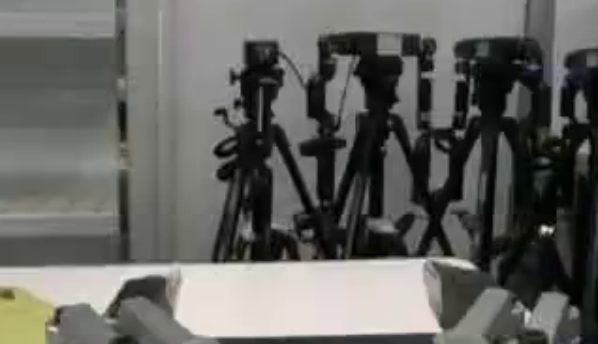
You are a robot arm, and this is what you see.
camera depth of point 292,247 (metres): 1.32
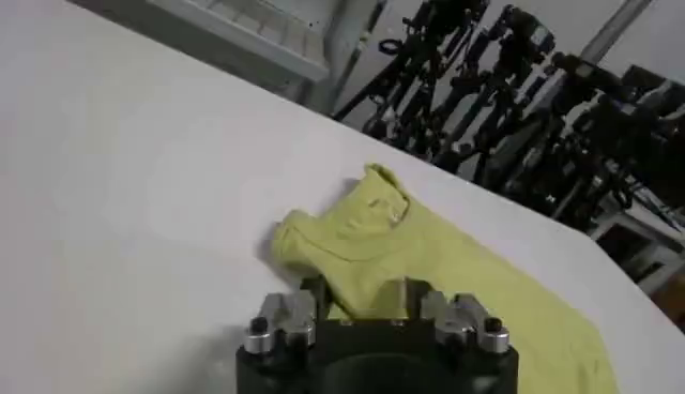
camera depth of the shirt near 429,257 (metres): 0.26
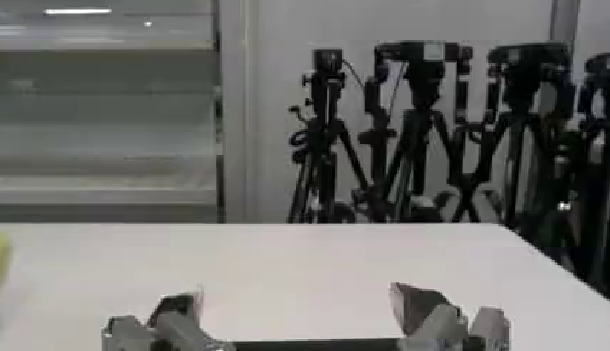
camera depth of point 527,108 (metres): 1.30
